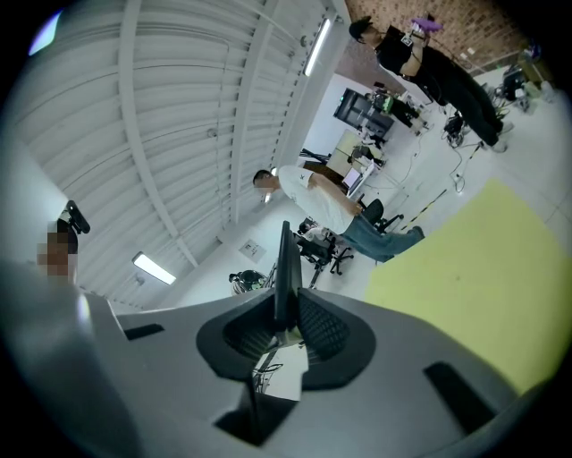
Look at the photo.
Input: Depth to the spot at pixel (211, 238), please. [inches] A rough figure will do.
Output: Approximately 139 inches.
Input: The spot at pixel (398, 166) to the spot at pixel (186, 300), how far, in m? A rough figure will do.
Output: Straight line: 6.28 meters.
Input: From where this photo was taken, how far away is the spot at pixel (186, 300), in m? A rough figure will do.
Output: Roughly 2.64 meters.
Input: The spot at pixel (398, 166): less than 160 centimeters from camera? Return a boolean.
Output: false
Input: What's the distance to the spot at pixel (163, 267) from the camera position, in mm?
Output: 2238 millimeters from the camera.
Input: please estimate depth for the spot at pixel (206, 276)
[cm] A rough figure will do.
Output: About 311 centimeters from the camera.
